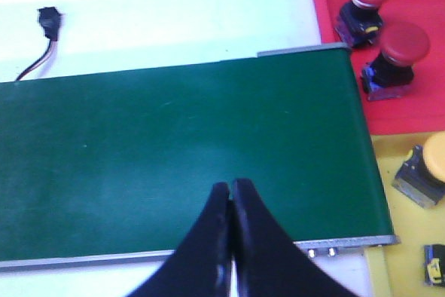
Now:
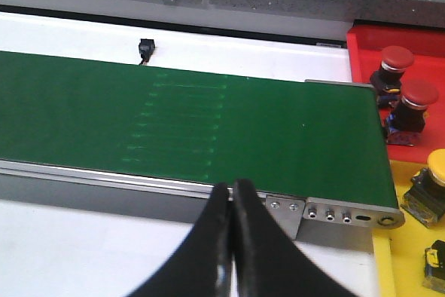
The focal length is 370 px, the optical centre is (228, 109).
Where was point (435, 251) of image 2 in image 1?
[437, 261]
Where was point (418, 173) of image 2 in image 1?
[410, 154]
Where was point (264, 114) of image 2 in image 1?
[210, 124]
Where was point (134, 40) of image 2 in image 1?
[31, 10]
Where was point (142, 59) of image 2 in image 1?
[49, 40]
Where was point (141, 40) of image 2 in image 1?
[40, 11]
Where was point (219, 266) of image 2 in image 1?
on the gripper
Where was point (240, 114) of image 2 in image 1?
[180, 133]
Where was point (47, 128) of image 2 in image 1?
out of view
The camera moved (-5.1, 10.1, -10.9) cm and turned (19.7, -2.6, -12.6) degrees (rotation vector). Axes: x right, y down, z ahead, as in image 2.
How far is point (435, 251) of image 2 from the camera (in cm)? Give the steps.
Match in image 1: (437, 261)
Lens distortion: small
With the camera's turn undone = (437, 261) rotated by (-19.7, 2.6, 12.6) degrees = (455, 515)
Parallax in y = 515 - 251 = 264 px
Pixels from centre = 515 - 109 = 406 px
Depth = (focal length * move down - pixels from centre * move ahead) / parallax = (370 * 10.1 - 406 * (-10.9)) / 264 = (3737 - (-4425.4)) / 264 = 8162.4 / 264 = 30.9 cm
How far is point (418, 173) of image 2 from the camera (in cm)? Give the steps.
Match in image 1: (410, 154)
Lens distortion: small
With the camera's turn undone = (410, 154) rotated by (-19.7, 2.6, 12.6) degrees = (426, 346)
Parallax in y = 346 - 173 = 173 px
Pixels from centre = 346 - 109 = 237 px
Depth = (focal length * move down - pixels from centre * move ahead) / parallax = (370 * 10.1 - 237 * (-10.9)) / 173 = (3737 - (-2583.3)) / 173 = 6320.3 / 173 = 36.5 cm
